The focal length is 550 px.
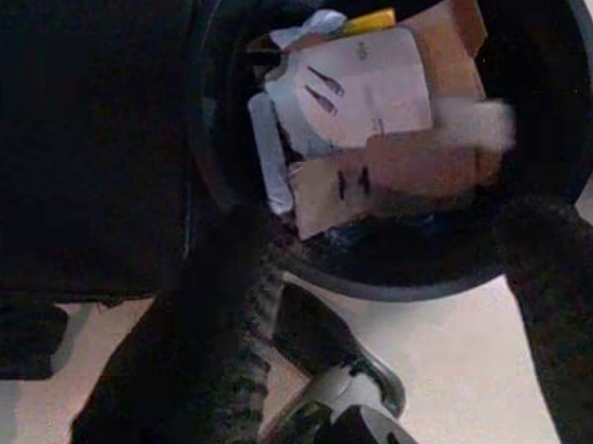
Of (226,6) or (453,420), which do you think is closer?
(226,6)

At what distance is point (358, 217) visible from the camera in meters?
0.418

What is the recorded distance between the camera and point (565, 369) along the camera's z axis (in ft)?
0.236

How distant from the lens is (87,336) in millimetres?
585

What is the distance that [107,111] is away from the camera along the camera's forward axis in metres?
0.333

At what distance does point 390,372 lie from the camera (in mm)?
581

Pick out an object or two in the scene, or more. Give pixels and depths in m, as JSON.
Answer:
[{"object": "small yellow scrap", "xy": [366, 22], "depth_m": 0.440}, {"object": "white printed card", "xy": [366, 83], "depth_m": 0.400}]

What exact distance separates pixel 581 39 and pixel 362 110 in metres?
0.156

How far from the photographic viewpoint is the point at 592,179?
360mm

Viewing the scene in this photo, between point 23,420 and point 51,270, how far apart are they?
1.078ft

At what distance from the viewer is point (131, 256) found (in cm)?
33.5

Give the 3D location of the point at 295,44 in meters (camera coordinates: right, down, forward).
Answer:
(-0.001, -0.132, 0.400)

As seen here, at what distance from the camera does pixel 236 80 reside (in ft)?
1.272

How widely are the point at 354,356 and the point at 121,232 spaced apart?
0.305 m

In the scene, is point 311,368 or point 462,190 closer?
point 462,190

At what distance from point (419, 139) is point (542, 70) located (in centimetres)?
10.0

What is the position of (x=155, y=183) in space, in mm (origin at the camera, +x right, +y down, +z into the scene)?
(-82, -23, 333)

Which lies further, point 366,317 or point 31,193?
point 366,317
